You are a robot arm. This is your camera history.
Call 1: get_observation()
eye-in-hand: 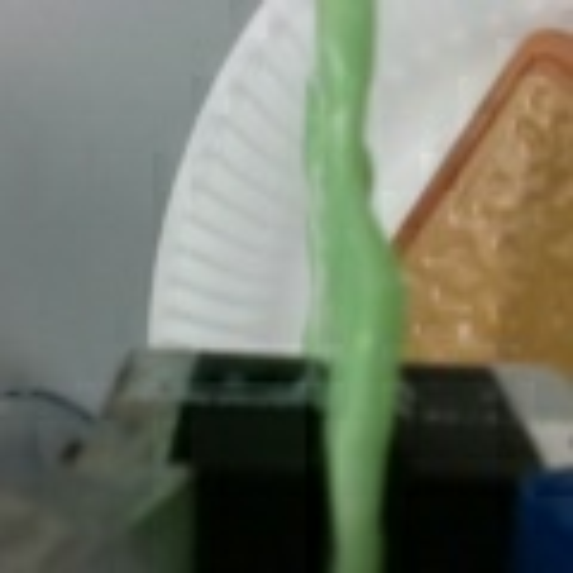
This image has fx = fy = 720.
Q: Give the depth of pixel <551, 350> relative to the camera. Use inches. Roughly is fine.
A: 5
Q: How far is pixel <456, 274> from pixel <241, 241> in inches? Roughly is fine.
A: 3
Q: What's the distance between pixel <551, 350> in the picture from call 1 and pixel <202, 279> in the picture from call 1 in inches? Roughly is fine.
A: 4
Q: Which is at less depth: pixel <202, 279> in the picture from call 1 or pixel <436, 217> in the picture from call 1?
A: pixel <436, 217> in the picture from call 1
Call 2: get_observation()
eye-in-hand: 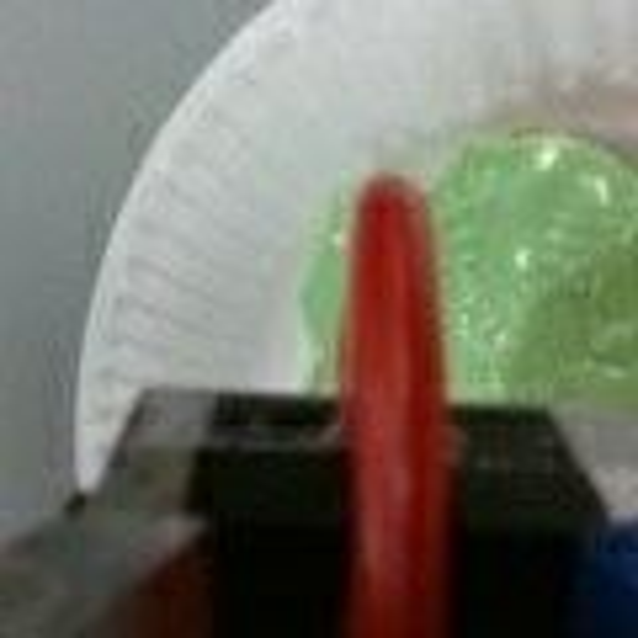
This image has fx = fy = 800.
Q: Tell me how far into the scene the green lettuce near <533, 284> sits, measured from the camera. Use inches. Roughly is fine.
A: 5
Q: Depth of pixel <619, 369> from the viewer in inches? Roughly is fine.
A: 5
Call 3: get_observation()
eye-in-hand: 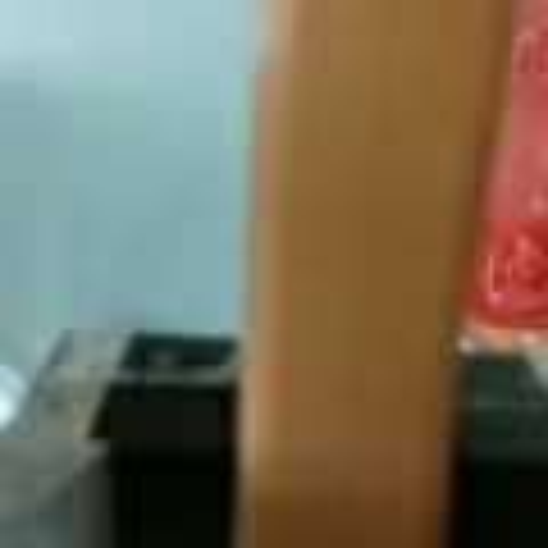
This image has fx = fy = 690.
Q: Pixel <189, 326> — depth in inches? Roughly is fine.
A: 12
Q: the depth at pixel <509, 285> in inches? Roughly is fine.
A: 6
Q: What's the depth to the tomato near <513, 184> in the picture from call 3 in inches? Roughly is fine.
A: 6
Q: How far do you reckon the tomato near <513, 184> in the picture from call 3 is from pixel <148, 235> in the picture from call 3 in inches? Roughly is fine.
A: 9
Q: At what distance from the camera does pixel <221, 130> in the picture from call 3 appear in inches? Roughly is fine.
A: 12
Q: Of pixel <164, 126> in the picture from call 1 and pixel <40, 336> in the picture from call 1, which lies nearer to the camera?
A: pixel <164, 126> in the picture from call 1
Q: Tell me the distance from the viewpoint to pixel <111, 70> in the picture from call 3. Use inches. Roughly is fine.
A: 14
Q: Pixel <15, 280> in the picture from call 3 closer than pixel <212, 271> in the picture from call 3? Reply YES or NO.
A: NO.
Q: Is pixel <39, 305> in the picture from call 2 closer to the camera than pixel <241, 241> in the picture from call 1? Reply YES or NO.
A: NO.
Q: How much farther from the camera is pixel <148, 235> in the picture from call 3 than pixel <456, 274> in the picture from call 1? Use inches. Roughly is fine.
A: 8
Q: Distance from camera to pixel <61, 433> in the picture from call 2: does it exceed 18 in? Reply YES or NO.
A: NO.
